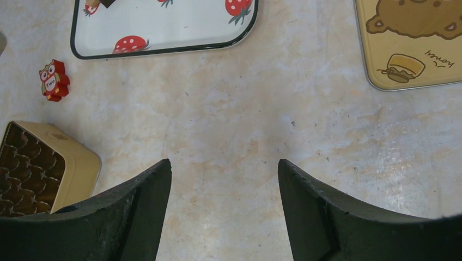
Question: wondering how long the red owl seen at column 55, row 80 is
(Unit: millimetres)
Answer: 74 mm

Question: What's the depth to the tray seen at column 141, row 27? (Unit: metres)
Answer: 0.383 m

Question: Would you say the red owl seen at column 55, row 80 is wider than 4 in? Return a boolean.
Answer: False

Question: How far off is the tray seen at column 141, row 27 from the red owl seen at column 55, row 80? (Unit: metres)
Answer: 0.202 m

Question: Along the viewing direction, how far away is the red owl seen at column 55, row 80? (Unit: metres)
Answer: 0.432 m

